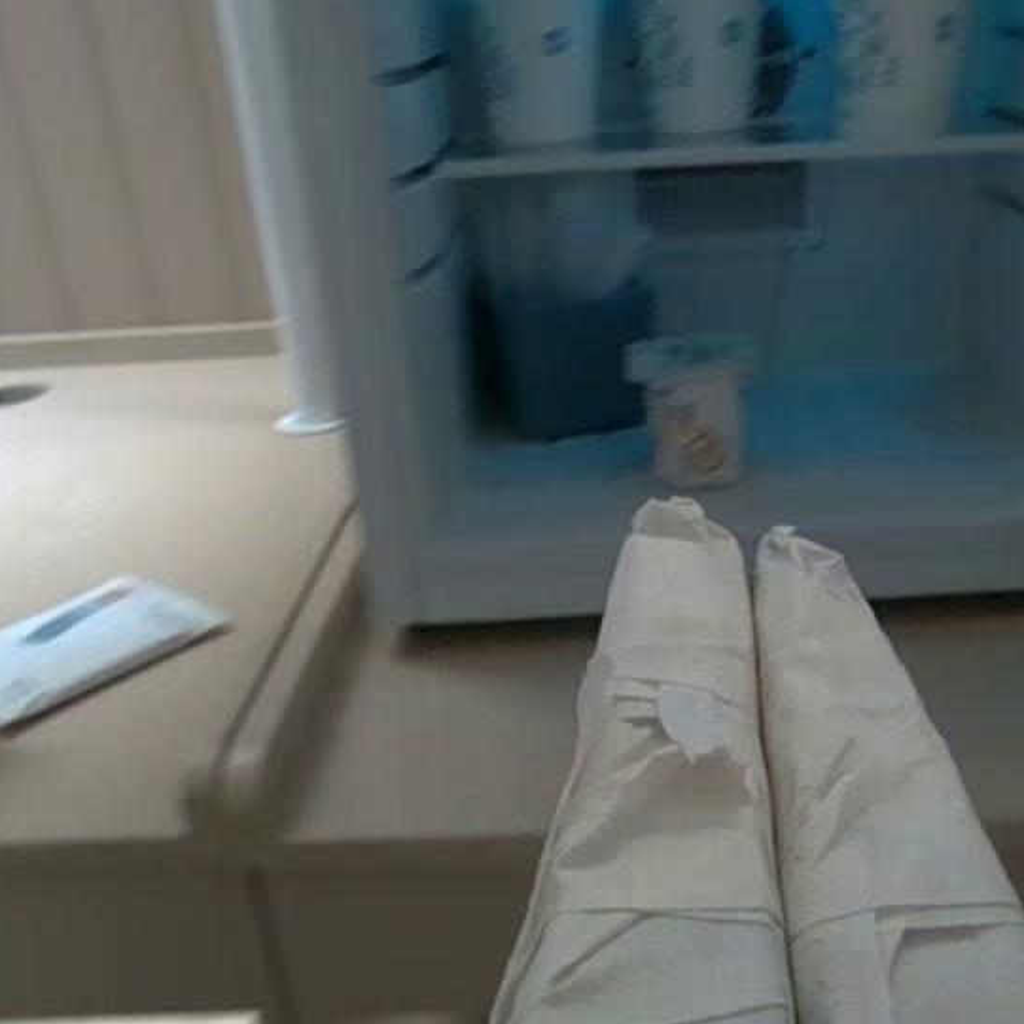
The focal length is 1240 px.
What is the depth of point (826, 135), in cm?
59.3
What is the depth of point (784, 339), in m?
0.741
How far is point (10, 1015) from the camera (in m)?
0.521
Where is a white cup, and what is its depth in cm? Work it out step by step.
Location: (544, 29)
Edge pixels: (476, 56), (597, 56)
Size in the image = 597 - 476 = 121 px
True size ~ 5.9 cm
Depth = focal length * true size / size in the image = 1240 * 5.9 / 121 = 60.5 cm
